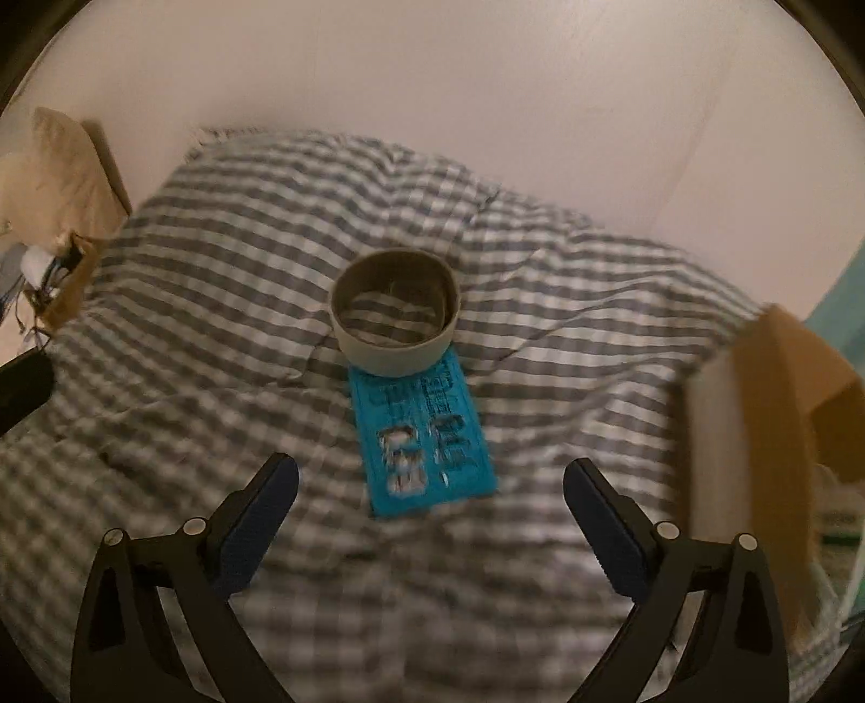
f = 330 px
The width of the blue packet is 7 cm.
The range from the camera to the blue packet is 17 cm.
